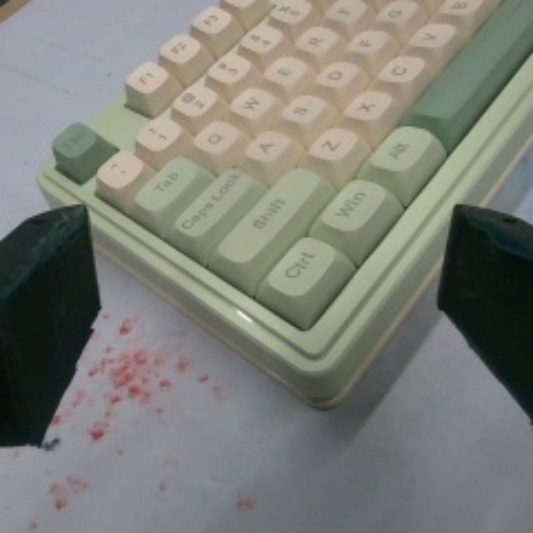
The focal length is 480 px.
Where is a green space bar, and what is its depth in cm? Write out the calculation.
Position in the image: (460, 94)
Edge pixels: (466, 44), (509, 79)
Apparent span = √((509 − 466)² + (79 − 44)²) = 55 px
Real span ≈ 1.8 cm
Distance from the camera = focal length × real span / apparent span = 480 × 1.8 / 55 = 15.7 cm
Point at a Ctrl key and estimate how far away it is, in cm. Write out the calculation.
Position in the image: (300, 285)
Edge pixels: (280, 314), (331, 247)
Apparent span = √((331 − 280)² + (314 − 247)²) = 84 px
Real span ≈ 2.2 cm
Distance from the camera = focal length × real span / apparent span = 480 × 2.2 / 84 = 12.6 cm
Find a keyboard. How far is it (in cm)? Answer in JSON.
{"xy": [320, 118], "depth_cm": 15.6}
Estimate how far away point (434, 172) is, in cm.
14.1
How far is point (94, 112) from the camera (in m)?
0.258
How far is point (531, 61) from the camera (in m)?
0.153
